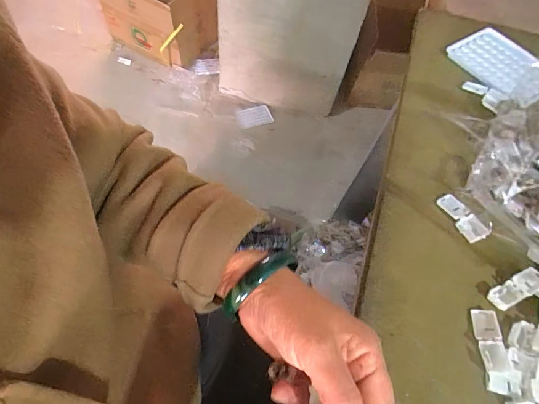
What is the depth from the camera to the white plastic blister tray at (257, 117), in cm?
135.1
